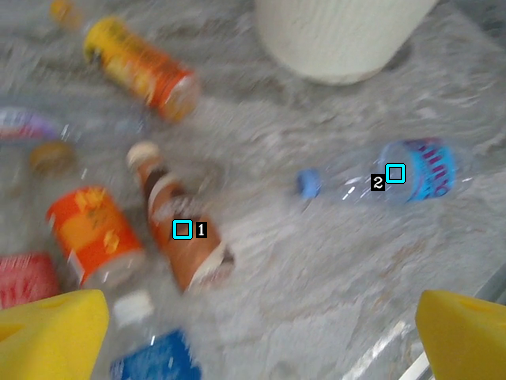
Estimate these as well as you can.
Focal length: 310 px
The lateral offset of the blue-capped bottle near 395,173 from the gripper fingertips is six inches to the right.
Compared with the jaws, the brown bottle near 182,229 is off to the left.
